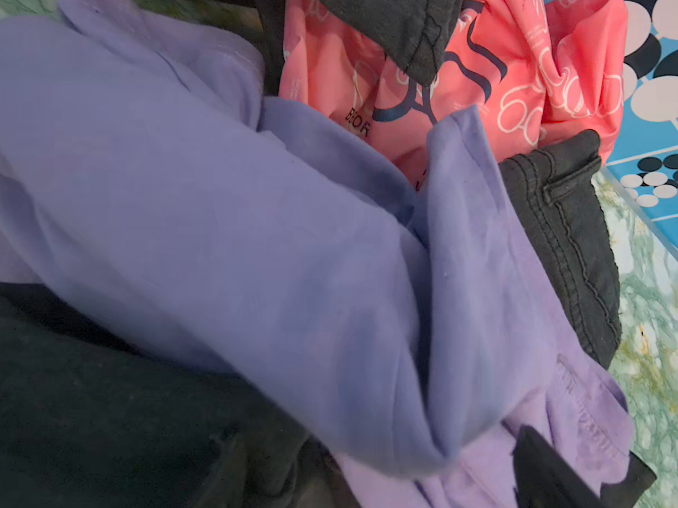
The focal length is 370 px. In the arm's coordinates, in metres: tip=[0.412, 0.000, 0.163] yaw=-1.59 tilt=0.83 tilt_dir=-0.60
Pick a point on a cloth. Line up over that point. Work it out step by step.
Cloth: at (534, 59)
Spot straight below the gripper: (239, 377)
Offset right in the picture ~ 0.152 m
Offset up in the picture ~ 0.187 m
Picture right, in the arm's axes = (cos(yaw), sin(yaw)) = (cos(-1.59), sin(-1.59)) = (-0.019, -1.000)
Picture up, in the arm's axes = (-sin(yaw), cos(yaw)) = (1.000, -0.019)
Move = offset right * picture right + offset up * picture up = 0.152 * (-0.019, -1.000) + 0.187 * (1.000, -0.019) = (0.184, -0.156) m
New position = tip + move = (0.412, 0.000) + (0.184, -0.156) = (0.596, -0.156) m
Distance to move = sqrt(0.184**2 + (-0.156)**2) = 0.241 m
Lined up before moving (within 0.02 m)? 0.241 >= 0.02, so no
